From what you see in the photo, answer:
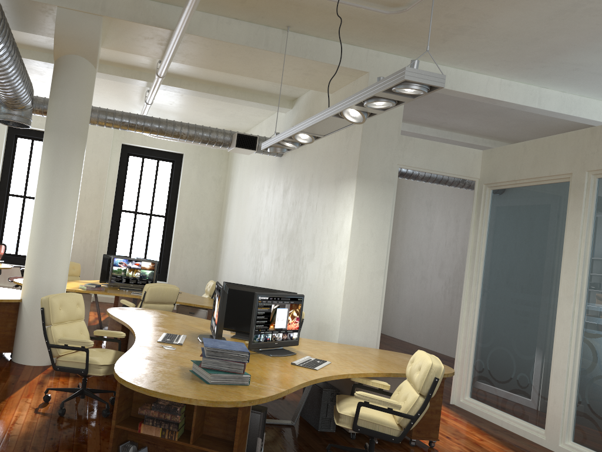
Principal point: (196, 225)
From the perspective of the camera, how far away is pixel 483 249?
269 inches

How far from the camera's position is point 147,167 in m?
21.0

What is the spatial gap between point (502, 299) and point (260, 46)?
14.2 feet

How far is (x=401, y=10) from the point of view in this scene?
5559mm

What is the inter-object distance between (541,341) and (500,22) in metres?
3.53

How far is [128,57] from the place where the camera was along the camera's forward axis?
27.0 ft

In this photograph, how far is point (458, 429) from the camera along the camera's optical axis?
5.77m

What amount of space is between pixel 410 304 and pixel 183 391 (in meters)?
11.1

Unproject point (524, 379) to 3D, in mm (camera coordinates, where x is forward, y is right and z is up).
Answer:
(5988, 3758, -1759)

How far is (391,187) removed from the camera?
22.1 ft

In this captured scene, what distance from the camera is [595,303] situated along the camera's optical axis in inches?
208

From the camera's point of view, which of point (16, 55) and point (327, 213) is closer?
point (16, 55)

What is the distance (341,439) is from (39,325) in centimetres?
353

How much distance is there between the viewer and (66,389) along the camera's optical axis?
16.0 ft

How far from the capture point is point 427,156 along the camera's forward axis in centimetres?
686

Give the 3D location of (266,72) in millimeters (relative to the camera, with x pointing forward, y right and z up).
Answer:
(7212, 965, 2118)

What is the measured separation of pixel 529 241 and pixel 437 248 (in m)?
6.21

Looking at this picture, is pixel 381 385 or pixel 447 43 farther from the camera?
pixel 447 43

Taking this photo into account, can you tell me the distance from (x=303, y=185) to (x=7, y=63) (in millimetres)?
4698

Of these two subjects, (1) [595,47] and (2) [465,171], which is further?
(2) [465,171]

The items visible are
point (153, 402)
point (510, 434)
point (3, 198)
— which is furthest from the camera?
point (3, 198)

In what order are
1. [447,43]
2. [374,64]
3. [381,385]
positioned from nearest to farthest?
[381,385], [447,43], [374,64]

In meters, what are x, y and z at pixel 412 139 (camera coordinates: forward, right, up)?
(6.82, 2.82, 1.13)
